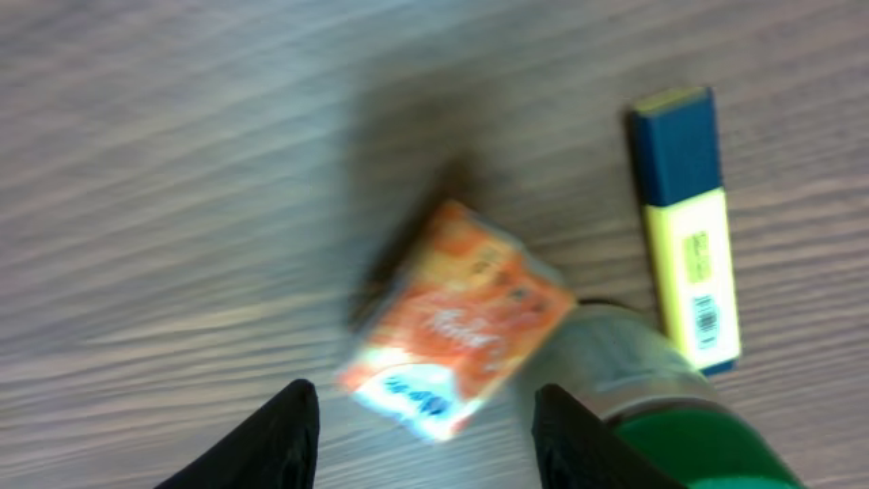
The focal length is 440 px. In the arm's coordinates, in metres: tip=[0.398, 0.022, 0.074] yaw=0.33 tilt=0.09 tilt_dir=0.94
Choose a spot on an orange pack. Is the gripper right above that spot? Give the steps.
Orange pack: pixel (478, 300)
Going straight down, the gripper lands at: (419, 291)
Error right in the picture ≈ 0.019 m
Error up in the picture ≈ -0.003 m
Picture right, in the arm's axes = (cos(yaw), sin(yaw)) = (cos(0.33), sin(0.33)) = (0.946, 0.324)
Picture up, in the arm's axes = (-sin(yaw), cos(yaw)) = (-0.324, 0.946)
Move = error right × picture right + error up × picture up = 0.019 × (0.946, 0.324) + (-0.003) × (-0.324, 0.946) = (0.019, 0.003) m
Target = tip + move = (0.398, 0.022) + (0.019, 0.003) = (0.417, 0.025) m
Length of the move = √(0.019² + 0.003²) = 0.019 m
Lined up (within 0.02 m)? 0.019 < 0.02, so yes
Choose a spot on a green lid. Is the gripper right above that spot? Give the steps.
Green lid: pixel (695, 442)
Going straight down, the gripper lands at: (419, 291)
Error right in the picture ≈ 0.072 m
Error up in the picture ≈ -0.025 m
Picture right, in the arm's axes = (cos(yaw), sin(yaw)) = (cos(0.33), sin(0.33)) = (0.946, 0.324)
Picture up, in the arm's axes = (-sin(yaw), cos(yaw)) = (-0.324, 0.946)
Move = error right × picture right + error up × picture up = 0.072 × (0.946, 0.324) + (-0.025) × (-0.324, 0.946) = (0.076, 0.000) m
Target = tip + move = (0.398, 0.022) + (0.076, 0.000) = (0.474, 0.022) m
Length of the move = √(0.076² + 0.000²) = 0.076 m
Lined up (within 0.02 m)? 0.076 ≥ 0.02, so no
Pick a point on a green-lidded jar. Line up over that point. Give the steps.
Green-lidded jar: pixel (607, 357)
Going straight down, the gripper lands at: (419, 291)
Error right in the picture ≈ 0.064 m
Error up in the picture ≈ -0.025 m
Picture right, in the arm's axes = (cos(yaw), sin(yaw)) = (cos(0.33), sin(0.33)) = (0.946, 0.324)
Picture up, in the arm's axes = (-sin(yaw), cos(yaw)) = (-0.324, 0.946)
Move = error right × picture right + error up × picture up = 0.064 × (0.946, 0.324) + (-0.025) × (-0.324, 0.946) = (0.069, -0.003) m
Target = tip + move = (0.398, 0.022) + (0.069, -0.003) = (0.467, 0.019) m
Length of the move = √(0.069² + (-0.003)²) = 0.069 m
Lined up before moving (within 0.02 m)? 0.069 ≥ 0.02, so no
